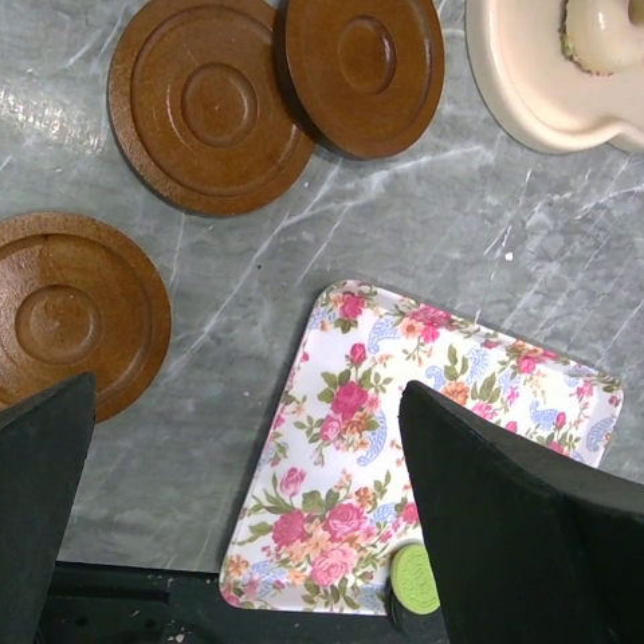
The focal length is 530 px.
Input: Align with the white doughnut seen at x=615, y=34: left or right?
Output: Right.
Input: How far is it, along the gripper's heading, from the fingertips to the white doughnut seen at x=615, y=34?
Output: 0.265 m.
